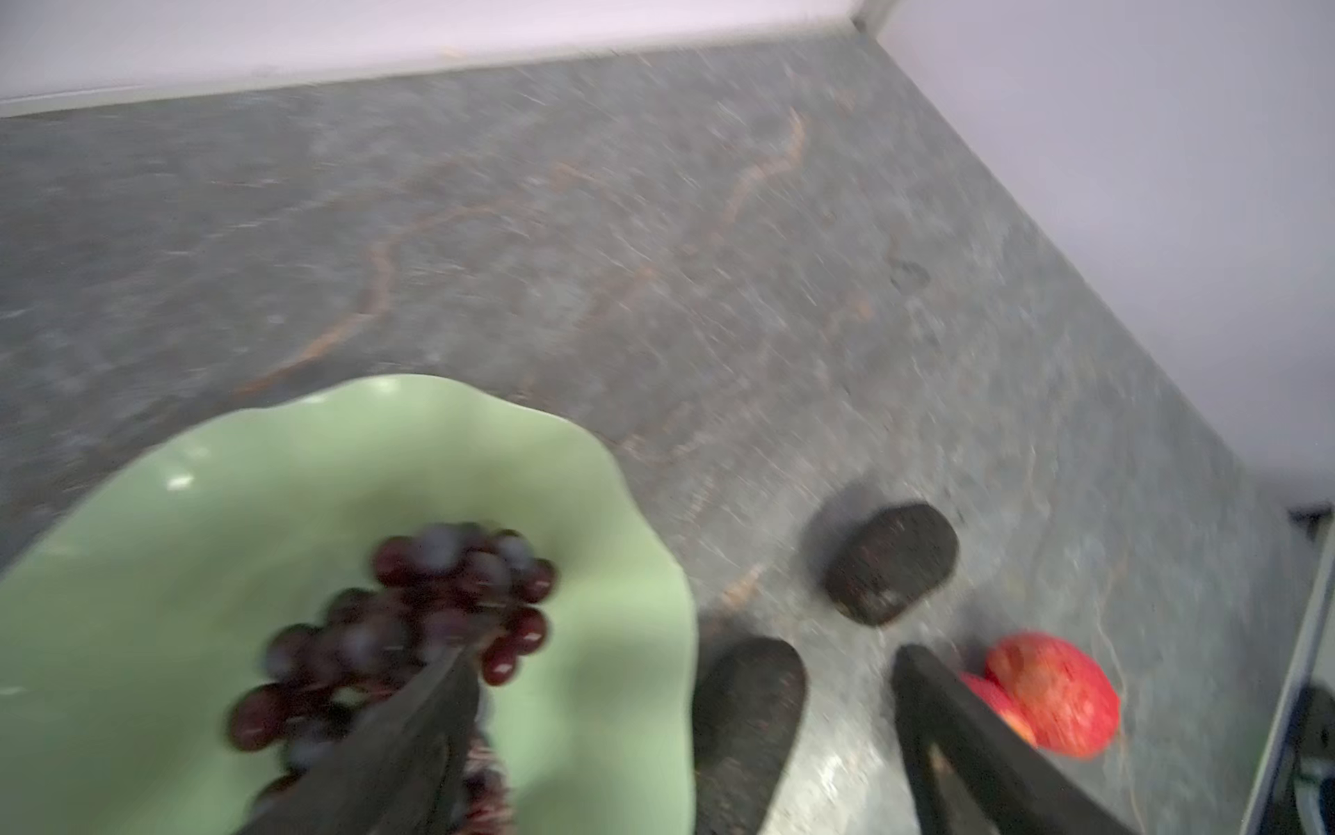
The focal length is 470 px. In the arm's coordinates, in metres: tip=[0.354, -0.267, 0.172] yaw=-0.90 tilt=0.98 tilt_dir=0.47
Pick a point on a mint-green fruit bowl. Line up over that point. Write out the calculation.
Mint-green fruit bowl: pixel (211, 549)
Going straight down, the gripper lands at: (583, 681)
Offset right in the picture: about -0.143 m
Offset up in the picture: about 0.042 m
Picture right, in the arm's axes = (cos(yaw), sin(yaw)) = (cos(-0.90), sin(-0.90)) = (0.622, -0.783)
Picture up, in the arm's axes = (-sin(yaw), cos(yaw)) = (0.783, 0.622)
Move = offset right * picture right + offset up * picture up = -0.143 * (0.622, -0.783) + 0.042 * (0.783, 0.622) = (-0.056, 0.138) m
Target = tip + move = (0.354, -0.267) + (-0.056, 0.138) = (0.298, -0.129) m
Length of the move = sqrt((-0.056)^2 + 0.138^2) = 0.149 m
Already lined up (within 0.02 m)? 0.149 >= 0.02, so no
